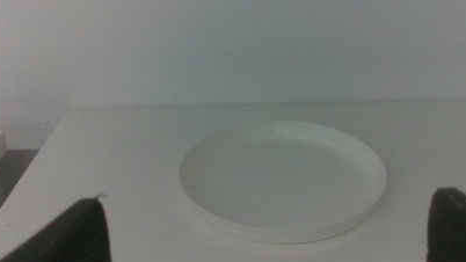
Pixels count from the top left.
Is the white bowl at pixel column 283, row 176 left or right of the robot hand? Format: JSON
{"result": "right"}

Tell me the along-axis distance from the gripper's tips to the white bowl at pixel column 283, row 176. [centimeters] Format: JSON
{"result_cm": 32.2}

